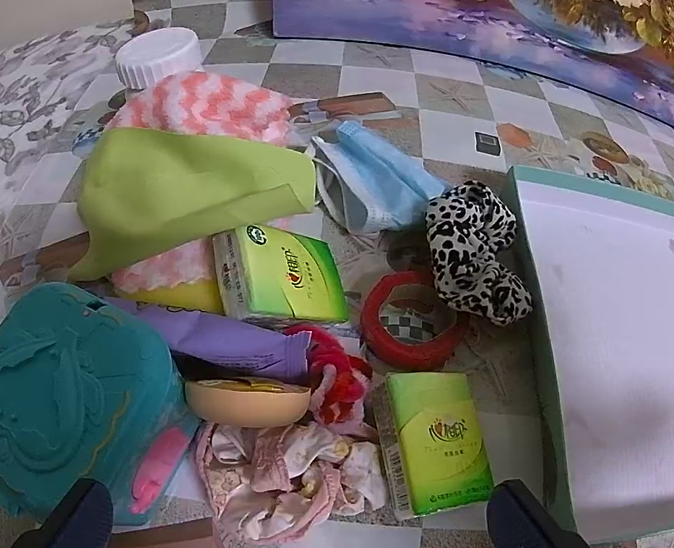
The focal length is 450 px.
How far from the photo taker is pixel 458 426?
0.612 feet

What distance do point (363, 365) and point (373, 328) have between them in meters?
0.02

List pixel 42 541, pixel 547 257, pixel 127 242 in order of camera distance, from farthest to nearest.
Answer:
pixel 547 257, pixel 127 242, pixel 42 541

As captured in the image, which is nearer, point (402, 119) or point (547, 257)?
point (547, 257)

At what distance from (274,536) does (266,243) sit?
0.13 m

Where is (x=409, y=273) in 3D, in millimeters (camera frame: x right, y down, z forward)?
(40, -1, 244)

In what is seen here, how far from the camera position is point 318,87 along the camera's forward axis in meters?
0.36

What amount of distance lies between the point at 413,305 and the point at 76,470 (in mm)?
191

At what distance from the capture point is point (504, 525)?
0.09m

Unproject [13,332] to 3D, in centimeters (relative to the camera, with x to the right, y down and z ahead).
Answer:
(-12.3, 1.7, 13.6)

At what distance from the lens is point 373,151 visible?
0.28m

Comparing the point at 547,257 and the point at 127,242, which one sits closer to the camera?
the point at 127,242

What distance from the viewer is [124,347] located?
13.7 cm

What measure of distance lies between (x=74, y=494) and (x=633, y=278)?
338 mm

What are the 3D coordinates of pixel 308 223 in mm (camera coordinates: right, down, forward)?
(-17, -32, 279)

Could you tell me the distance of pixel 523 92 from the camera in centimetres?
38.6

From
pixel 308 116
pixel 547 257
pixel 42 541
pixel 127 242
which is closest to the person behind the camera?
pixel 42 541

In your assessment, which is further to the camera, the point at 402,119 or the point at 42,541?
the point at 402,119

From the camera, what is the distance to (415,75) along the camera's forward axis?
383 mm

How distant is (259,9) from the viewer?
43.4cm

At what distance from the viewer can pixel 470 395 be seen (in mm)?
200

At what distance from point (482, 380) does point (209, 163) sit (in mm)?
183

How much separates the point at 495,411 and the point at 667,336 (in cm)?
15.5
